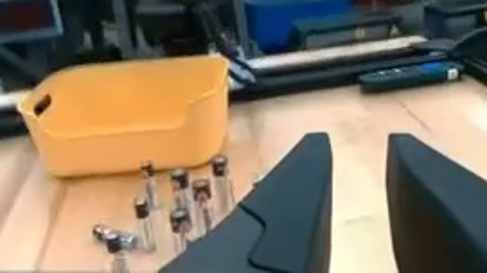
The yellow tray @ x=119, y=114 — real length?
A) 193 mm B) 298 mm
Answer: A) 193 mm
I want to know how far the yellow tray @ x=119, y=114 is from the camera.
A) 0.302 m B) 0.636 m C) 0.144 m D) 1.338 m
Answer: B) 0.636 m
